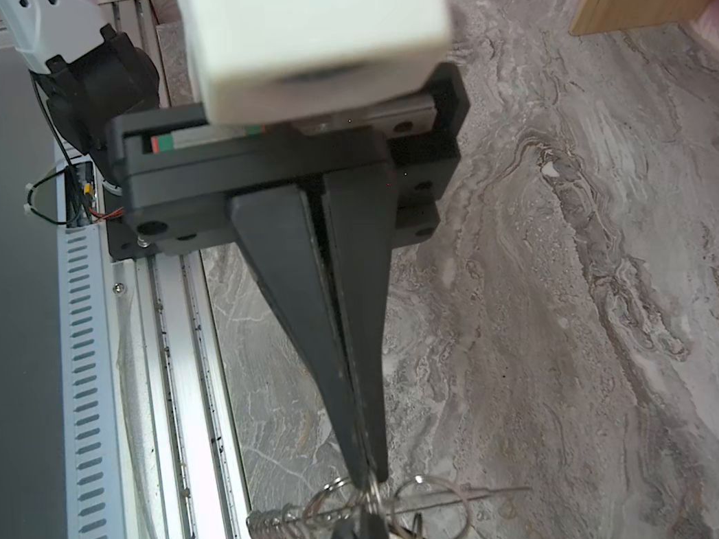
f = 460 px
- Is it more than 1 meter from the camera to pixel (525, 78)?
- no
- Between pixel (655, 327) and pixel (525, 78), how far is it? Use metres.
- 0.331 meters
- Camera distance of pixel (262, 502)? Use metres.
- 0.354 meters
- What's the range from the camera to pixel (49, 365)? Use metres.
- 0.399 meters
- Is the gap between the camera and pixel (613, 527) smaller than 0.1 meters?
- no
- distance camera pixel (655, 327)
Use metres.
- 0.434 meters
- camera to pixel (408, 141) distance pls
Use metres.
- 0.148 meters
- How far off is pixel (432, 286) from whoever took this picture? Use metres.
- 0.448 meters
